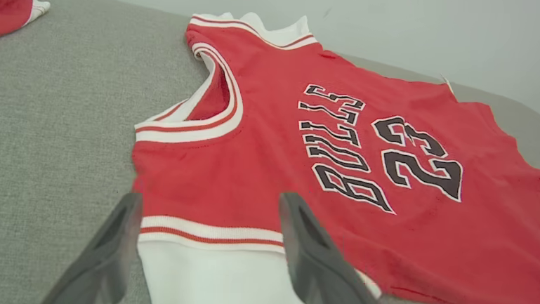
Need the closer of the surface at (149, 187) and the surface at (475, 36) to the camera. the surface at (149, 187)
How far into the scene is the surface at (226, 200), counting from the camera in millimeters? 210 mm
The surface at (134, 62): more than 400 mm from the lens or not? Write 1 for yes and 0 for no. 0
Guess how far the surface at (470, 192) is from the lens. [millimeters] 328 mm
